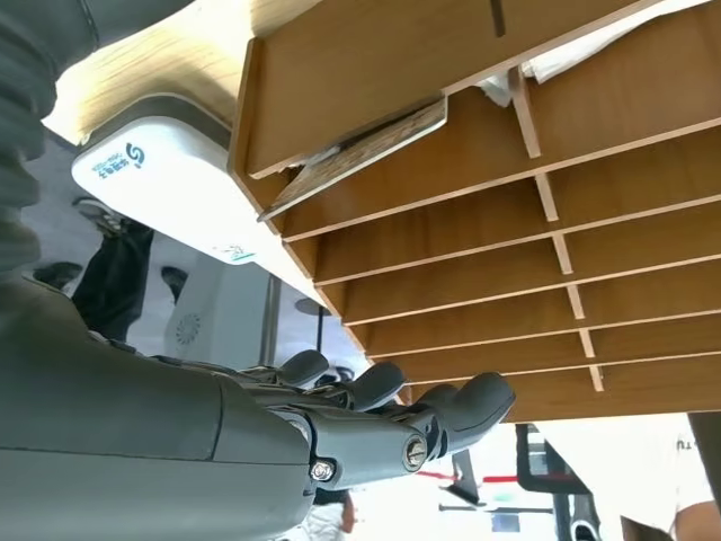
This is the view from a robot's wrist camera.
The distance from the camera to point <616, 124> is 13.7 centimetres.
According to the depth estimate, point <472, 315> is 20.8 centimetres from the camera.
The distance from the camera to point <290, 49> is 18.3 centimetres.
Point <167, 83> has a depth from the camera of 21.7 centimetres.
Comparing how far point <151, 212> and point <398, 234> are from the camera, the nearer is point <398, 234>.
